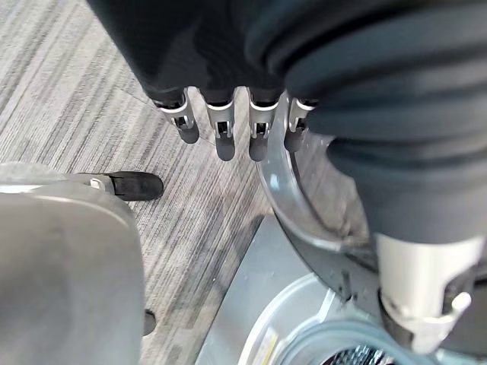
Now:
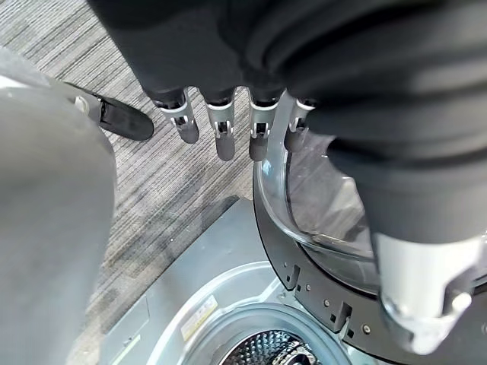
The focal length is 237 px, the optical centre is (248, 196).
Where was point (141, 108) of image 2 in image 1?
[146, 169]
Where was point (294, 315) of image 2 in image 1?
[362, 328]
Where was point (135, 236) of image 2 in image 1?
[179, 288]
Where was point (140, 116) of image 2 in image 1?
[147, 177]
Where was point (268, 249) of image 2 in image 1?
[309, 260]
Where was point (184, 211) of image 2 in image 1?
[216, 247]
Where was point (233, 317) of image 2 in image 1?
[299, 345]
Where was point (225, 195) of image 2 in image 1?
[250, 217]
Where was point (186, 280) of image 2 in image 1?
[239, 317]
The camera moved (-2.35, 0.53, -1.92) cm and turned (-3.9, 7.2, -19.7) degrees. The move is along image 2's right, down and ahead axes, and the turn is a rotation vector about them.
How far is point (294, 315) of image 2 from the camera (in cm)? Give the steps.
In image 1: (362, 328)
Lens distortion: small
With the camera's turn undone = (362, 328) rotated by (3.9, -7.2, 19.7) degrees = (281, 327)
Parallax in x = 281 - 294 = -13 px
Pixels from centre = 281 - 248 = 33 px
Depth = (focal length · move right - pixels from centre · move ahead) / parallax = (237 · (-2.35) - 33 · (-1.92)) / (-13) = (-556.95 - (-63.36)) / (-13) = -493.59 / (-13) = 38.0 cm
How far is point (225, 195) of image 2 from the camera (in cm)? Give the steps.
In image 1: (250, 217)
Lens distortion: small
With the camera's turn undone = (250, 217) rotated by (3.9, -7.2, 19.7) degrees = (216, 196)
Parallax in x = 216 - 225 = -9 px, too small to triangulate
Depth by eye ≈ 65.9 cm
